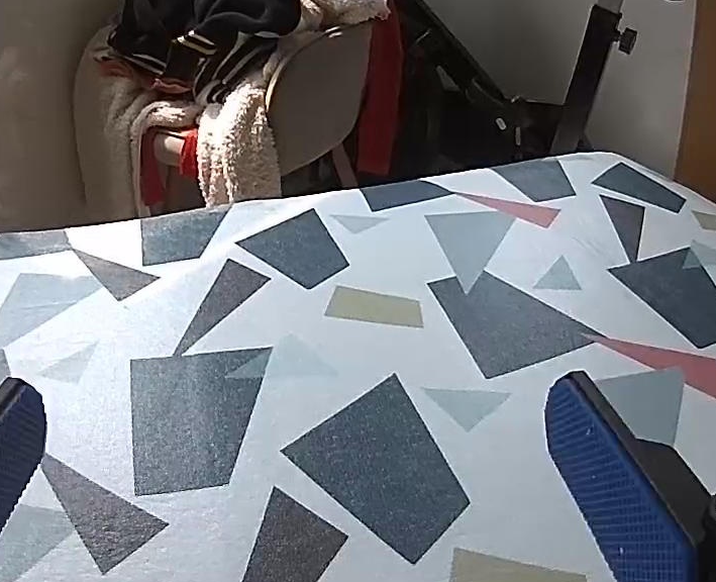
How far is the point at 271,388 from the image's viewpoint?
474 millimetres

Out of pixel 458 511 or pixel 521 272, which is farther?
pixel 521 272

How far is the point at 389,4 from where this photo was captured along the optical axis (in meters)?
1.122

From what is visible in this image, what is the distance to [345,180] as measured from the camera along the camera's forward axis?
1.356 metres

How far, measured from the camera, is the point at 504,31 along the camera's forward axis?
1500 millimetres

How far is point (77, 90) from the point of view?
1194 millimetres

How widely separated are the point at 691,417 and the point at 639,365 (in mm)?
69

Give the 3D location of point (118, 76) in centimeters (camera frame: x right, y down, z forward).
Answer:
(-48.1, -42.7, 113.4)

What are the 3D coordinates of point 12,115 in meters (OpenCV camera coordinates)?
(-0.731, -0.357, 1.134)

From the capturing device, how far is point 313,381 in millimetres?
481

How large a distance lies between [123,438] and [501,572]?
275 mm

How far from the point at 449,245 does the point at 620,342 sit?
0.217 metres

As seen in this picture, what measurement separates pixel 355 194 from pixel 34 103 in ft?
2.798

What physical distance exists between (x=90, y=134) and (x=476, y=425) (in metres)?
1.091

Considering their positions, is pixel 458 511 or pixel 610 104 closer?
pixel 458 511

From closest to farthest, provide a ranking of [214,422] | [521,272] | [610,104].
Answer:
[214,422], [521,272], [610,104]

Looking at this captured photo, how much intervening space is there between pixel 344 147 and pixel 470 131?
33.9 cm

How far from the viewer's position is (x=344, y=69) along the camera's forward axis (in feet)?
3.592

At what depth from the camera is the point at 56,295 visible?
1.872 ft

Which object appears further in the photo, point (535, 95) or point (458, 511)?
point (535, 95)

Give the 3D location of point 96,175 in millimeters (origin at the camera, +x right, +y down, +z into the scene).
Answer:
(-562, -241, 1239)

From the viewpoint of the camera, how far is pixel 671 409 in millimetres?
429

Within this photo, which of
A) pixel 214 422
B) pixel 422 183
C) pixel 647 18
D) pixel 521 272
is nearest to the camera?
pixel 214 422
